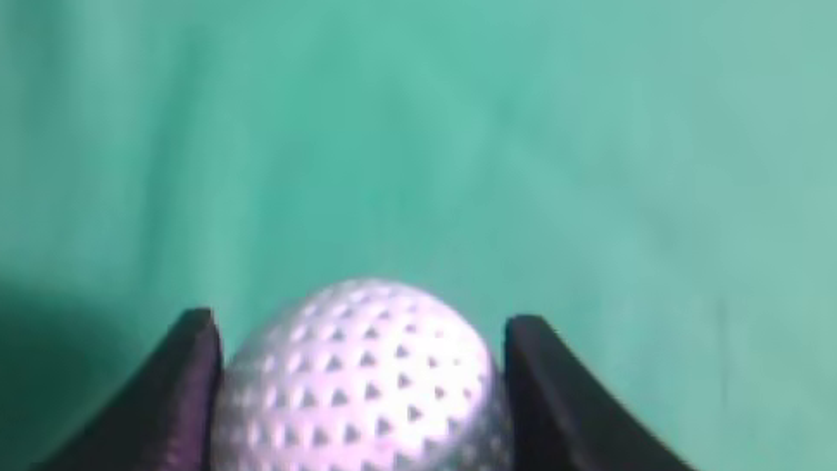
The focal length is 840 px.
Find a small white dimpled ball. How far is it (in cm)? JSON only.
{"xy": [361, 421], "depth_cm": 9.5}
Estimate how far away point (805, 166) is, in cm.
23.4
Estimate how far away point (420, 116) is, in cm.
24.0
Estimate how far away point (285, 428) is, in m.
0.10
